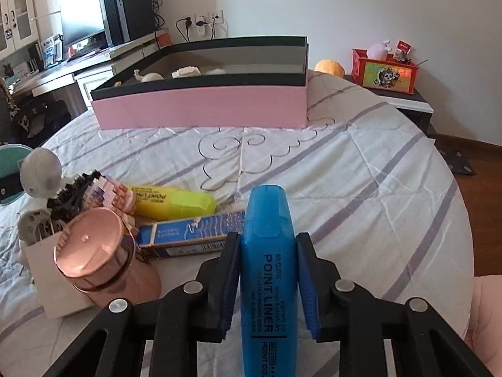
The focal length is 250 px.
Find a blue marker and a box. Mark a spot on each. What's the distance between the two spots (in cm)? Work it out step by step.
Blue marker: pixel (269, 261), depth ≈ 10.3 cm
Box: pixel (195, 236), depth ≈ 14.5 cm
Gap across the image ≈ 4.5 cm
Depth gap = 14.5 - 10.3 = 4.2 cm
Straight-line distance = sqrt(gap across the image^2 + depth gap^2) = sqrt(4.5^2 + 4.2^2) = 6.2 cm
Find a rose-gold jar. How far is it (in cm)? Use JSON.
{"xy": [96, 252], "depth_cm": 9.2}
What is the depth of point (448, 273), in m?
0.121
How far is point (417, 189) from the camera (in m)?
0.177
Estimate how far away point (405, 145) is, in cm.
22.2
